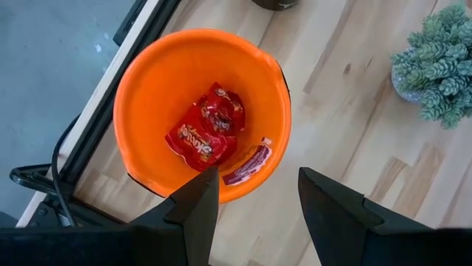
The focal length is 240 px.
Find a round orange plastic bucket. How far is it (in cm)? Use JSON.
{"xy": [195, 58], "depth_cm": 25.8}
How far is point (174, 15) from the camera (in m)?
0.356
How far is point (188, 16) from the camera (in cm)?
35.8
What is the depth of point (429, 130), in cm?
38.9
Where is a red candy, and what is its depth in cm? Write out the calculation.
Position in the image: (200, 139)
Endpoints: (185, 161), (239, 98)
Span in the image = sqrt((239 - 185)^2 + (161 - 98)^2) = 83 px
True span ≈ 11.0 cm
Distance = focal length * true span / span in the image = 240 * 11.0 / 83 = 31.8 cm
